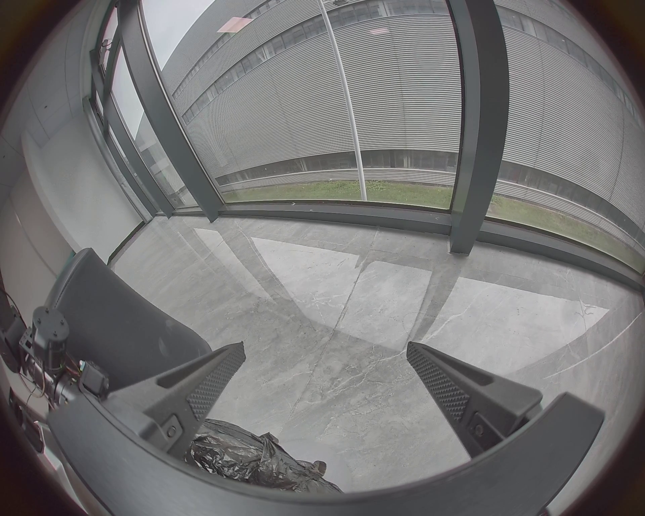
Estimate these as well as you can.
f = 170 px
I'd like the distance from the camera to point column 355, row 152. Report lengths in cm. about 57.5 centimetres
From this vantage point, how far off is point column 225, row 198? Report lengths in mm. about 1143 millimetres
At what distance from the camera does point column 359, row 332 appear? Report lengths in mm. about 407 millimetres
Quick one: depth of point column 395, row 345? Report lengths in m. about 0.358 metres
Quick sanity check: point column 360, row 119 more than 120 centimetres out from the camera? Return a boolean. false
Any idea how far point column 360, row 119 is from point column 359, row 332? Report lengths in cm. about 64.6 centimetres
